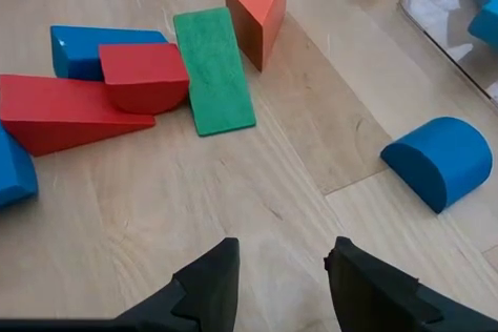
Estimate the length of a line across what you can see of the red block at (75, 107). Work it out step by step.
Real span ≈ 3.3 cm
Edges: (73, 146), (78, 80)
Span in the image = √((78 - 73)² + (146 - 80)²) = 66 px
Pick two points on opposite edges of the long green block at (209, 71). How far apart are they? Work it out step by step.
Real span ≈ 2.7 cm
Edges: (189, 76), (241, 64)
Span in the image = √((241 - 189)² + (76 - 64)²) = 53 px
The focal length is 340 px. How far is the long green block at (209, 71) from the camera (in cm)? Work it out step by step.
Depth = focal length × real span / span in the image = 340 × 2.7 / 53 = 17.3 cm
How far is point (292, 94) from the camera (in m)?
0.186
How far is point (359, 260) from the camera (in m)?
0.086
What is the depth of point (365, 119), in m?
0.179
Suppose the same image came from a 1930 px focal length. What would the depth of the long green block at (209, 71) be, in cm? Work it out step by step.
Depth = focal length × real span / span in the image = 1930 × 2.7 / 53 = 98.3 cm
